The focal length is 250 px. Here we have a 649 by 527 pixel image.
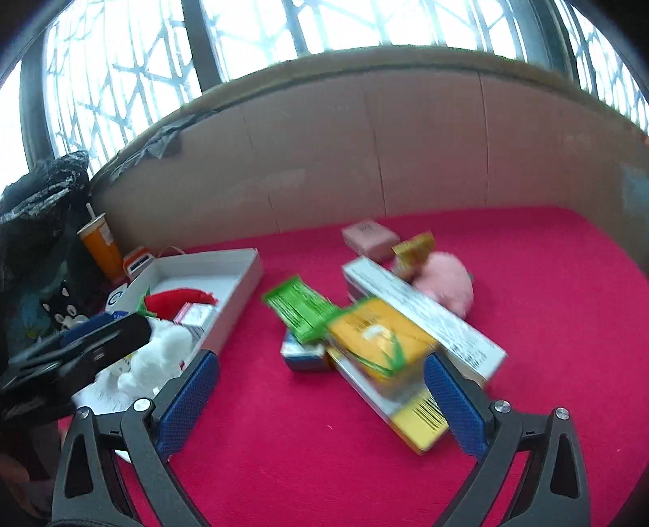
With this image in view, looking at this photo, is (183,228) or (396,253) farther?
(183,228)

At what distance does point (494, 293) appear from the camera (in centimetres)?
22.2

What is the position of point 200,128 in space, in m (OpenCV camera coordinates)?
(-0.204, -0.259, 0.337)

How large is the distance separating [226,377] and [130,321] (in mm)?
146

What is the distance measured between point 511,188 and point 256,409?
49.9 cm

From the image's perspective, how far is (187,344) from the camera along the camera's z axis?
0.714 feet

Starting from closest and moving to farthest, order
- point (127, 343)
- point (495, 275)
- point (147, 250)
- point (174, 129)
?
point (127, 343)
point (495, 275)
point (174, 129)
point (147, 250)

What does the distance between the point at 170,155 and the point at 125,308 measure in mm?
281

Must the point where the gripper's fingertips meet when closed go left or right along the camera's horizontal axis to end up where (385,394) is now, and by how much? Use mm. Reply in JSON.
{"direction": "right", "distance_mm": 42}

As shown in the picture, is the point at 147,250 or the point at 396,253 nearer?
the point at 396,253

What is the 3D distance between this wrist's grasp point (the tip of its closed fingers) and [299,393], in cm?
9.1

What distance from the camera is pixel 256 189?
403mm

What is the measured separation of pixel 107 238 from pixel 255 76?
0.467 meters

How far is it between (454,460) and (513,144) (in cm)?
45.0

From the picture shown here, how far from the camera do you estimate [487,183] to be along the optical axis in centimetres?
33.4

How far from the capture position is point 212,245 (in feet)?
1.569

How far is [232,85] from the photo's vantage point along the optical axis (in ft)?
1.021

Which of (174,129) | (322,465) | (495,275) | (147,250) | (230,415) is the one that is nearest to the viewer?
(322,465)

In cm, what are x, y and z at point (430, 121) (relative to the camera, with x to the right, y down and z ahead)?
(16.6, -23.9, 29.6)

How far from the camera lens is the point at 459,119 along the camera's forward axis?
282 millimetres

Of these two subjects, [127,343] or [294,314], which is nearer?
[127,343]

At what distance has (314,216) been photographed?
0.423 meters

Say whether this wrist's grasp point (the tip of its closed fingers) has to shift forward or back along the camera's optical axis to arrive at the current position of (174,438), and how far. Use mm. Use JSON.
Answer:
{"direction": "back", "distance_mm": 69}

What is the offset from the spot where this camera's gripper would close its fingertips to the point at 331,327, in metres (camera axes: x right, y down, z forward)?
(0.007, -0.001, 0.055)

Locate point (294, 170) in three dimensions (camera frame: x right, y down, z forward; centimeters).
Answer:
(-4.0, -17.6, 37.7)

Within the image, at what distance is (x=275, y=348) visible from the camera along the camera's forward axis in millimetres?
242

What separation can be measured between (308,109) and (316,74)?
0.074 metres
